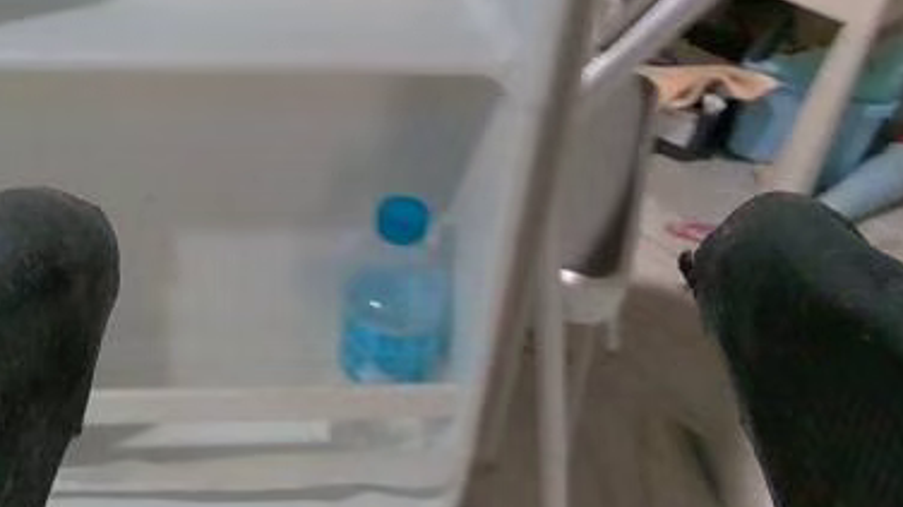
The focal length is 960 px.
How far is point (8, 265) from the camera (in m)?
0.078
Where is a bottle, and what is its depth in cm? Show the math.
Pixel: (397, 289)
Edges: (344, 289), (450, 289)
Apparent span = 450 - 344 = 106 px
Physical span ≈ 6.3 cm
Depth = focal length × physical span / apparent span = 960 × 6.3 / 106 = 57.1 cm
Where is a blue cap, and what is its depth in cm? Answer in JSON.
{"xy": [404, 212], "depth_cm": 54.1}
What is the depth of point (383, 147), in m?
0.550
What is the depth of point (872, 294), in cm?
7.6
